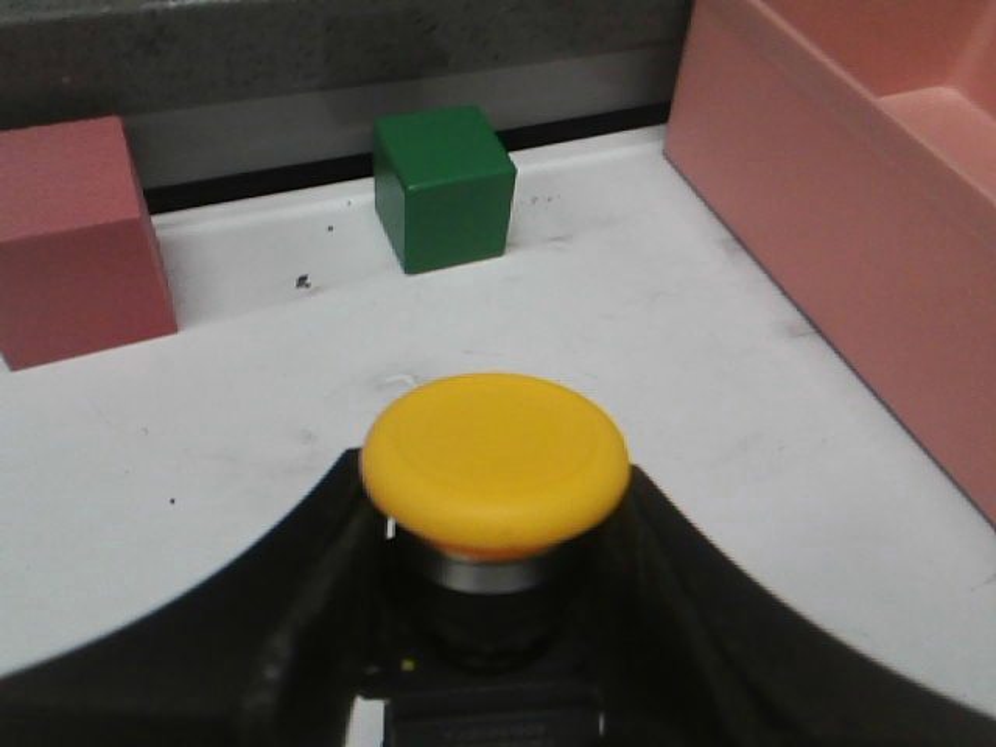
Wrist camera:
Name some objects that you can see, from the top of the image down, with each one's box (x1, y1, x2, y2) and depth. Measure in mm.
pink box: [666, 0, 996, 521]; 289 mm
green cube: [374, 106, 517, 274]; 309 mm
red block: [0, 117, 177, 369]; 268 mm

